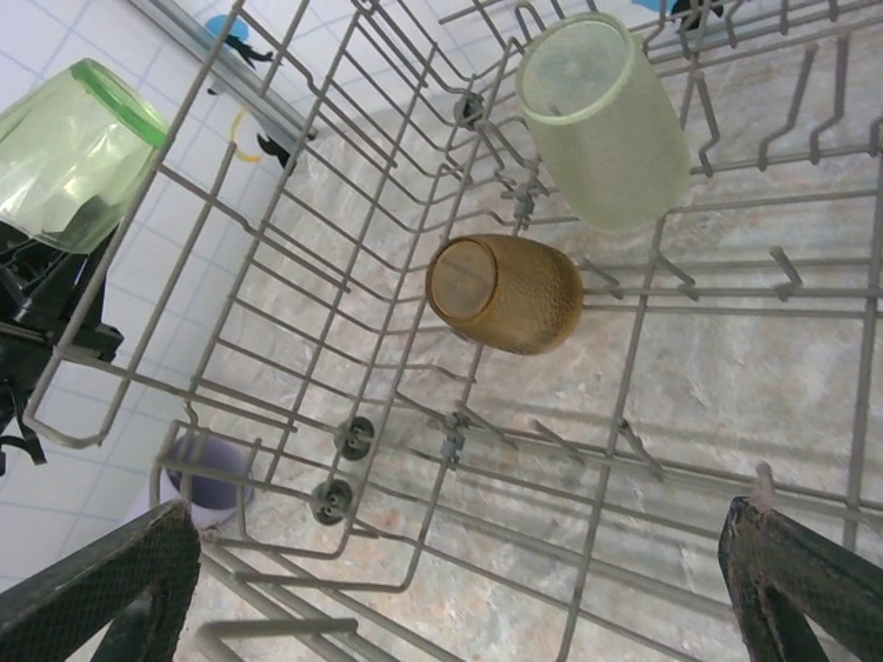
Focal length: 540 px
Q1. In this gripper camera view, is the amber cup narrow enough to fit between fingers that open to 32 mm? Answer yes or no.
A1. No.

Q2. To head to the dish rack at 467,502, should the amber cup move down or up in the image?
A2. Down.

